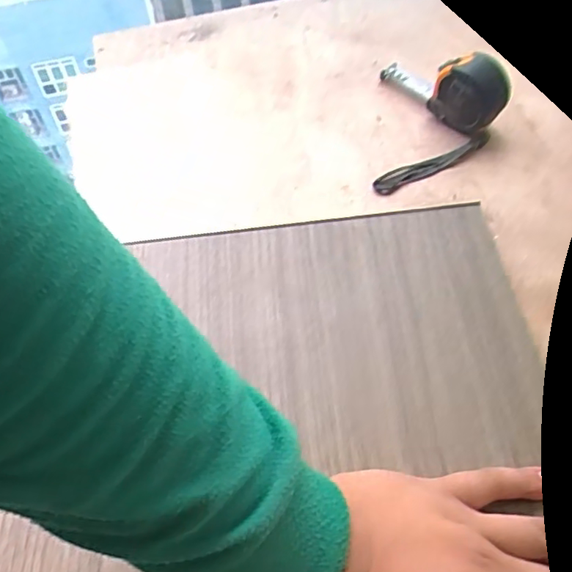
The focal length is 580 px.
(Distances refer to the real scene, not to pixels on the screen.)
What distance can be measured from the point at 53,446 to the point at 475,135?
17.33 inches

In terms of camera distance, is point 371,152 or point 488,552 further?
point 371,152

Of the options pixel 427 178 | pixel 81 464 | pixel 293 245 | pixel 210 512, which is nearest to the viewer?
pixel 81 464

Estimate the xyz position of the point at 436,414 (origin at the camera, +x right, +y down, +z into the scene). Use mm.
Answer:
(87, 75, 339)

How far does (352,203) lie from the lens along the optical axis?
0.468 metres

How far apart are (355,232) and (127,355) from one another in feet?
0.878

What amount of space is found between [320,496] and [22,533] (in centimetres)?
17.1

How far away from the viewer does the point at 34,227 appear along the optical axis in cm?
15.5

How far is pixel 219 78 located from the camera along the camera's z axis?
0.626 metres

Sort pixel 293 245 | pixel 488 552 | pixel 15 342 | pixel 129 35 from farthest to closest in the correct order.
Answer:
pixel 129 35
pixel 293 245
pixel 488 552
pixel 15 342

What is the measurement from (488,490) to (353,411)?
8.5 cm

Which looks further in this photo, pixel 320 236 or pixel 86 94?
pixel 86 94

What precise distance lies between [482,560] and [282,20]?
23.25 inches

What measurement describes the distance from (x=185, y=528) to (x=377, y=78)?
1.565ft

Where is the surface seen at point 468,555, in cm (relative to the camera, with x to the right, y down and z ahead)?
(7.9, 11.7, 25.4)

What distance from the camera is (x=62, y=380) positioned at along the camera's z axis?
165 millimetres

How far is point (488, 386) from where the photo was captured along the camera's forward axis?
0.347 meters

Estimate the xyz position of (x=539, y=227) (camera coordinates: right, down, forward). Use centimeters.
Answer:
(19.1, -4.4, 44.2)

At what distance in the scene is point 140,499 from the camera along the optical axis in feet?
0.622

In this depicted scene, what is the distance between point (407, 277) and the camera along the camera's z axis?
1.309 feet

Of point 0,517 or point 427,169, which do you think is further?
point 427,169

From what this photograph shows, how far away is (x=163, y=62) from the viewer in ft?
2.125

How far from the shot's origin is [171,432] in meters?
0.192
